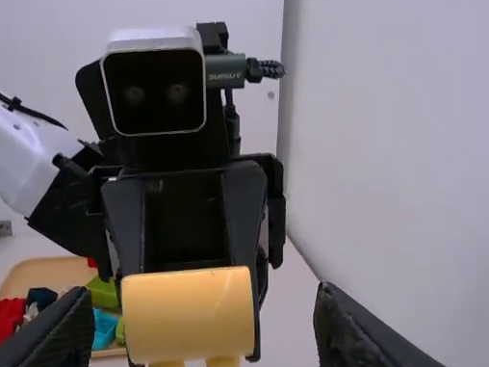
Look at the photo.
Q: Estimate how far the similar plug seen at (225, 70) sits to the left or right of the gripper tips. Answer in a sentence.
A: The left/right displacement of the similar plug seen at (225, 70) relative to the tool tip is 0.4in right.
Q: How far does the hand need to go straight ahead to be even with the similar plug seen at (225, 70)? Answer in a sentence.
A: The remaining forward travel before the fingers are even with the similar plug seen at (225, 70) is 3.9in.
Q: Which way in the onboard image, up or down, gets the tool pointing at the similar plug seen at (225, 70)? Answer in a sentence.
A: Seen from the hand camera, aiming at the similar plug seen at (225, 70) calls for a shift up.
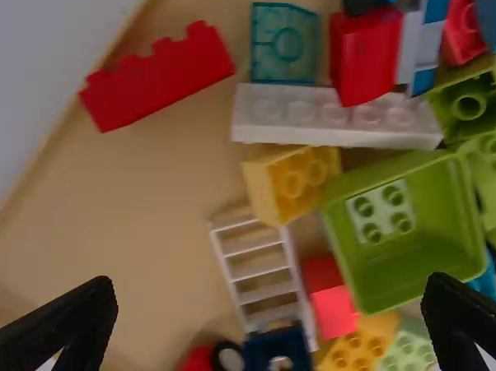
Q: Estimate how far the long white brick seen at (336, 118) sits to the left or right of the gripper tips. Answer in a sentence.
A: The left/right displacement of the long white brick seen at (336, 118) relative to the tool tip is 1.2in right.
Q: How far does the hand need to go straight ahead to be even with the green box-shaped block? Answer in a sentence.
A: The remaining forward travel before the fingers are even with the green box-shaped block is 2.7in.
Q: Which way in the onboard image, up or down, gets the tool pointing at the long white brick seen at (336, 118)? Answer in a sentence.
A: Seen from the hand camera, aiming at the long white brick seen at (336, 118) calls for a shift up.
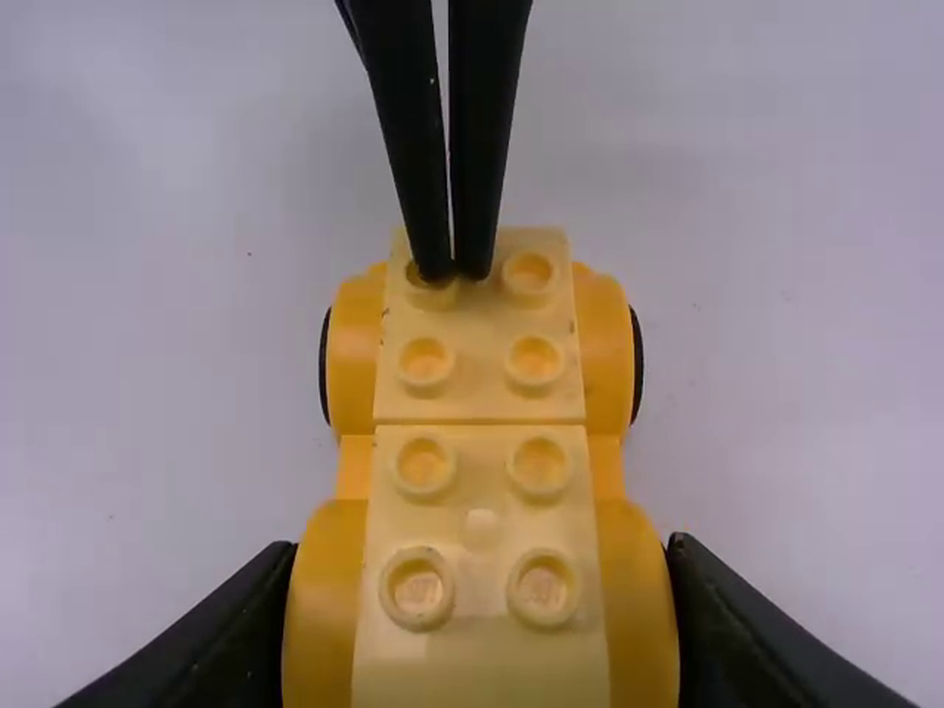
Q: Which way in the onboard image, up or down, gets the tool pointing at the yellow taxi chassis seen at (480, 478)? Answer in a sentence.
A: Seen from the hand camera, aiming at the yellow taxi chassis seen at (480, 478) calls for a shift up.
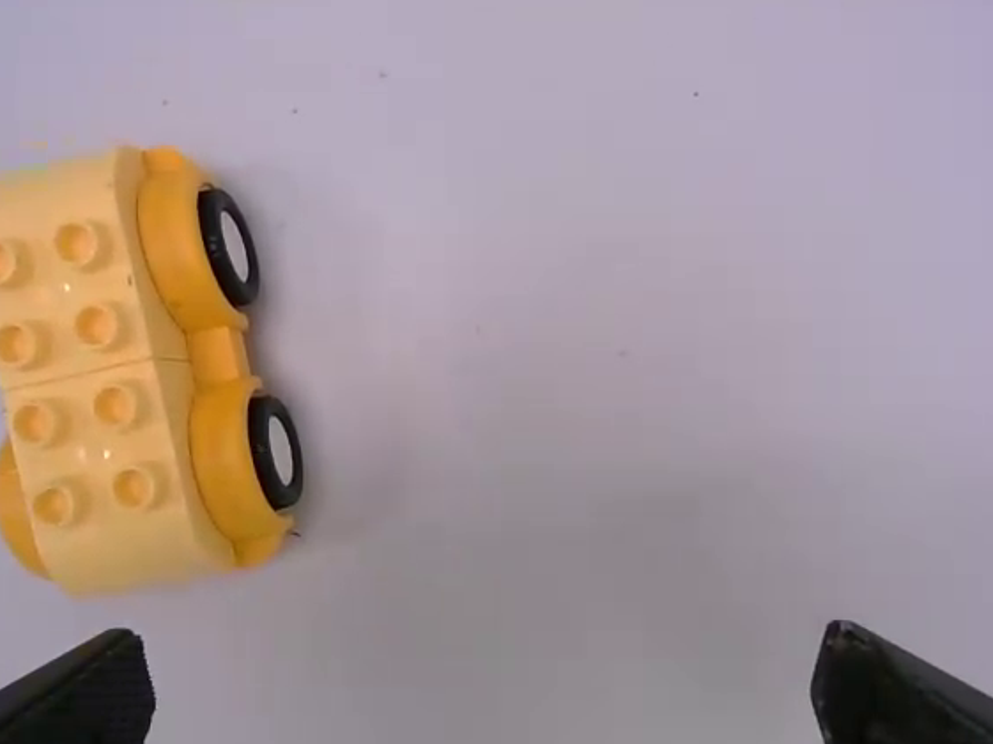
Q: Which way in the onboard image, up or down, gets the tool pointing at the car? Answer in a sentence.
A: Seen from the hand camera, aiming at the car calls for a shift up.
